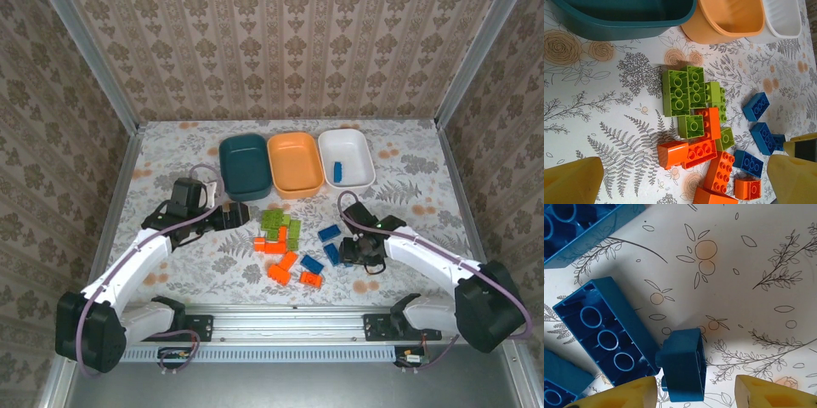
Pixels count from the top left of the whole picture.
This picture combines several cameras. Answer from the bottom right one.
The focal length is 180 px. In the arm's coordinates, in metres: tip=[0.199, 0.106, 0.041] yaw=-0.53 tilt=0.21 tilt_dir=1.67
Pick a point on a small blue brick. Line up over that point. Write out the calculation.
Small blue brick: at (683, 363)
Where the gripper would land: (696, 381)
Error right in the picture ≈ -0.006 m
Error up in the picture ≈ 0.010 m
Picture right, in the arm's axes = (cos(yaw), sin(yaw)) = (cos(-0.53), sin(-0.53)) = (0.863, -0.506)
Picture up, in the arm's axes = (-sin(yaw), cos(yaw)) = (0.506, 0.863)
Move = error right * picture right + error up * picture up = -0.006 * (0.863, -0.506) + 0.010 * (0.506, 0.863) = (0.000, 0.012) m
Goal = tip + move = (0.199, 0.106) + (0.000, 0.012) = (0.199, 0.118) m
Distance to move = sqrt(0.000^2 + 0.012^2) = 0.012 m
Already lined up (within 0.02 m)? 0.012 < 0.02, so yes
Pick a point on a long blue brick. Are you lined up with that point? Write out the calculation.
Long blue brick: at (604, 334)
Where the gripper would land: (696, 381)
Error right in the picture ≈ -0.055 m
Error up in the picture ≈ 0.021 m
Picture right, in the arm's axes = (cos(yaw), sin(yaw)) = (cos(-0.53), sin(-0.53)) = (0.863, -0.506)
Picture up, in the arm's axes = (-sin(yaw), cos(yaw)) = (0.506, 0.863)
Move = error right * picture right + error up * picture up = -0.055 * (0.863, -0.506) + 0.021 * (0.506, 0.863) = (-0.037, 0.046) m
Goal = tip + move = (0.199, 0.106) + (-0.037, 0.046) = (0.162, 0.152) m
Distance to move = sqrt((-0.037)^2 + 0.046^2) = 0.059 m
Lined up (within 0.02 m)? 0.059 >= 0.02, so no
